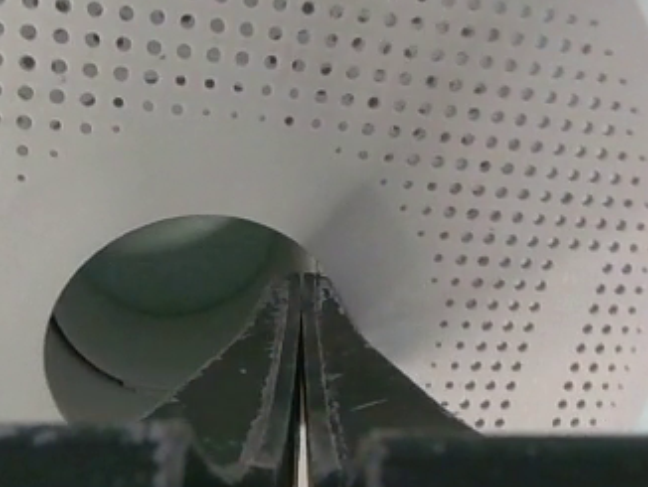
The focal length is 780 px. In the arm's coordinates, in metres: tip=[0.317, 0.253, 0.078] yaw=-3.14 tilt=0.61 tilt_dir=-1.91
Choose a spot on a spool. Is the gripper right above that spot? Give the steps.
Spool: at (458, 80)
Spot straight below the gripper: (299, 277)
Error right in the picture: about 0.028 m
Error up in the picture: about 0.037 m
Picture right, in the arm's axes = (cos(yaw), sin(yaw)) = (cos(-3.14), sin(-3.14)) = (-1.000, -0.002)
Picture up, in the arm's axes = (-sin(yaw), cos(yaw)) = (0.002, -1.000)
Move = error right * picture right + error up * picture up = 0.028 * (-1.000, -0.002) + 0.037 * (0.002, -1.000) = (-0.028, -0.037) m
Goal = tip + move = (0.317, 0.253) + (-0.028, -0.037) = (0.289, 0.216) m
Distance to move = sqrt((-0.028)^2 + (-0.037)^2) = 0.046 m
Lined up (within 0.02 m)? 0.046 >= 0.02, so no
